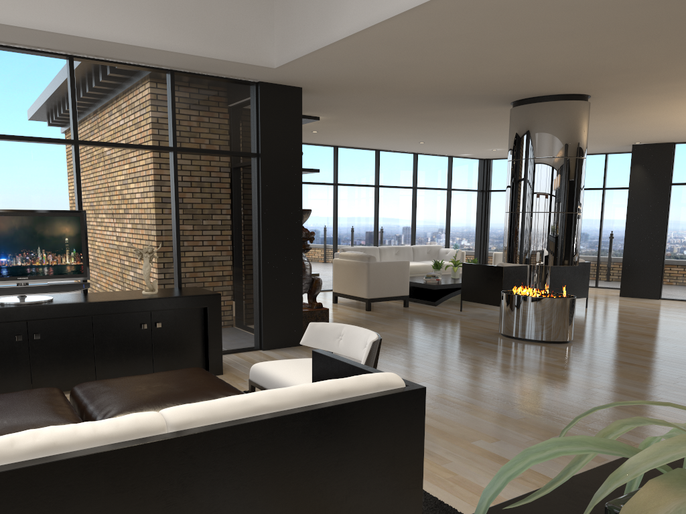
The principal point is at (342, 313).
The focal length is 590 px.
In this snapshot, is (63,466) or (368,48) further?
(368,48)

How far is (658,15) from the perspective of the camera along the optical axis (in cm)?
387

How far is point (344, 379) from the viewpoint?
7.42ft

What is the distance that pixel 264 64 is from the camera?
528 cm

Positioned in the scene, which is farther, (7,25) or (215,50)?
(215,50)

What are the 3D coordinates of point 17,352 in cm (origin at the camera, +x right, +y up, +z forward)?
(-246, -29, 446)

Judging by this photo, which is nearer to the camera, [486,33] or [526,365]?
[486,33]

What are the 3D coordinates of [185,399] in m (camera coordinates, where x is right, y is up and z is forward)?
(-0.82, -0.45, 3.09)

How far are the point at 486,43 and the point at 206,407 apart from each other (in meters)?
3.84

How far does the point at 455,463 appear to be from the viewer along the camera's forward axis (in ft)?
11.3

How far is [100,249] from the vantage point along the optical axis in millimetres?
5343

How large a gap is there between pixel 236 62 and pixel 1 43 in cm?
184

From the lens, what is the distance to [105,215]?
533cm

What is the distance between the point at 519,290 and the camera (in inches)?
278

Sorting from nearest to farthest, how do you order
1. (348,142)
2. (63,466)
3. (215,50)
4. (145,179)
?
(63,466)
(215,50)
(145,179)
(348,142)

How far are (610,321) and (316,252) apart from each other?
5332mm

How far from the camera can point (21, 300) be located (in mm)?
4587

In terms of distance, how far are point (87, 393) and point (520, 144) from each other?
5.39m

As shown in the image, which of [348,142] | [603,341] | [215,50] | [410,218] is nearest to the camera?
[215,50]

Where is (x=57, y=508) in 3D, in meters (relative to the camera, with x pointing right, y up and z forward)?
(-0.79, -0.54, 1.64)

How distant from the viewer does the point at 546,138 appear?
6.46 meters

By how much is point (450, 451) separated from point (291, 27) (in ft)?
12.3

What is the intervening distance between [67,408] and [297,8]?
3743mm
